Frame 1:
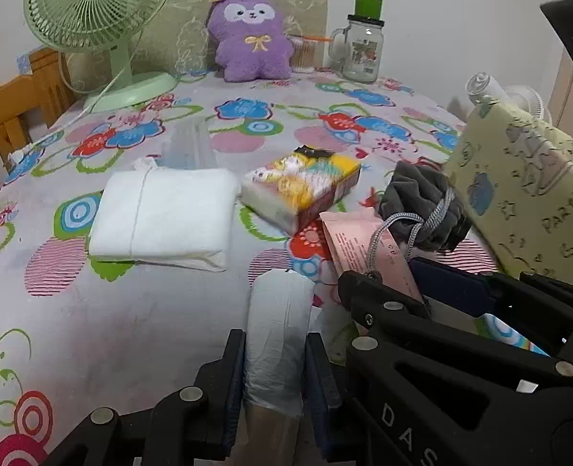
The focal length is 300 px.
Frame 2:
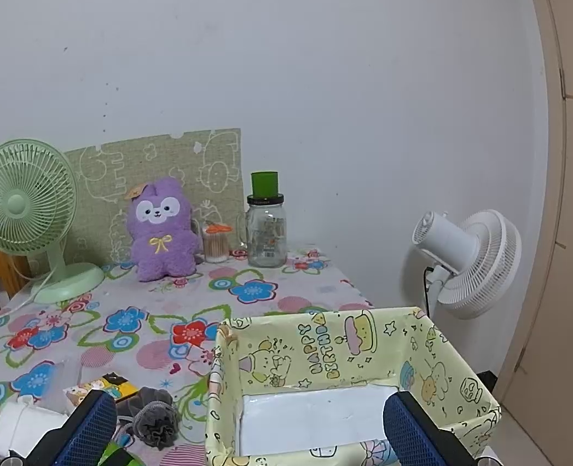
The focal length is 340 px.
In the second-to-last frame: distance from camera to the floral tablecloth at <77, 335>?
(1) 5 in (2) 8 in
1
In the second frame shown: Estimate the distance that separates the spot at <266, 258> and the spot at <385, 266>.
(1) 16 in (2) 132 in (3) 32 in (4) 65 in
1
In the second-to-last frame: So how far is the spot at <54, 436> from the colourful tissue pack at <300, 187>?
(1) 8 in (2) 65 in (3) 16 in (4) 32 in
1
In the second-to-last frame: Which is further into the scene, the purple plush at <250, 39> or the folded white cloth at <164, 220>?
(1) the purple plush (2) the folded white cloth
1
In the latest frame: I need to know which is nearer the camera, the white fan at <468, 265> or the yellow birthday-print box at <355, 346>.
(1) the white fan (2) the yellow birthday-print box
2
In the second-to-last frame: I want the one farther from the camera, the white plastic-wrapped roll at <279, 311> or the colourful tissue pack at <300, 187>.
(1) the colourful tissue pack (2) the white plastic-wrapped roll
1
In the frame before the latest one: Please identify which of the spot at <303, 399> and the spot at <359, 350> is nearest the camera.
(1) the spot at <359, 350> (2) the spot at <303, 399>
1
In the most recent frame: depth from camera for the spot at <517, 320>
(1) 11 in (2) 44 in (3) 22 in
2
